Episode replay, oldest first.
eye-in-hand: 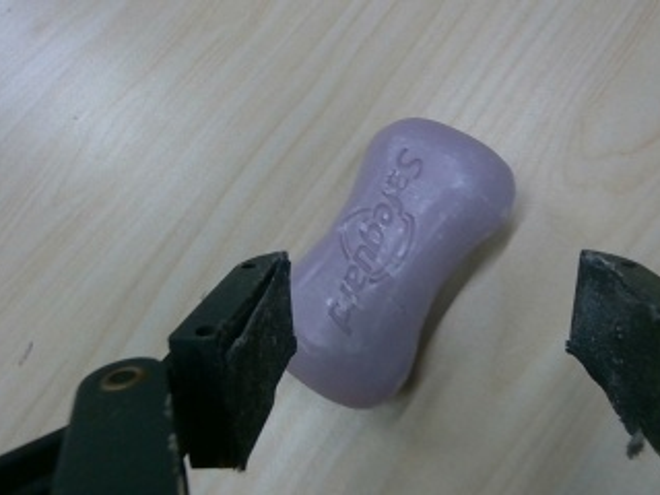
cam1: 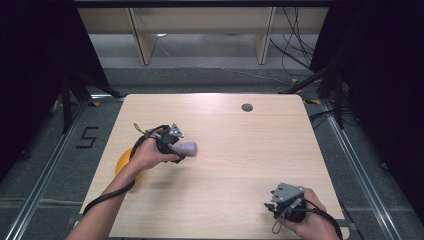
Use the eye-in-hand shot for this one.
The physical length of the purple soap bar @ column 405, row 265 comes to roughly 9 cm.
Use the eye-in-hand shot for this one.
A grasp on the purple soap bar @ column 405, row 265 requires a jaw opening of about 4 cm.
